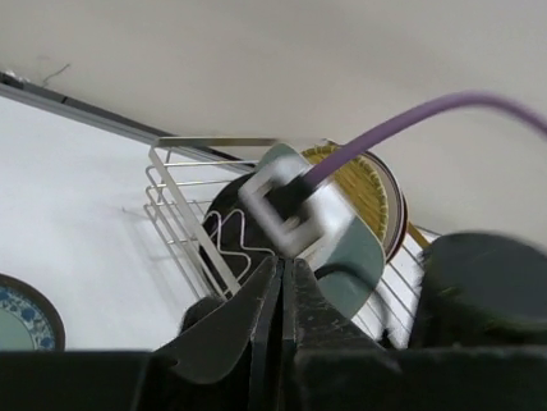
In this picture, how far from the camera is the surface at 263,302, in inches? about 4.2 inches
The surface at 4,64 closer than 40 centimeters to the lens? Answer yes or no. no
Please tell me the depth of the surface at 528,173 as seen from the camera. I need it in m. about 0.872 meters
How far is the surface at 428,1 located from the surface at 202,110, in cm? about 36.1 centimeters
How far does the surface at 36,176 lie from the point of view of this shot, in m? about 0.602 meters
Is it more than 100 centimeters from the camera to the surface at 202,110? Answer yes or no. no
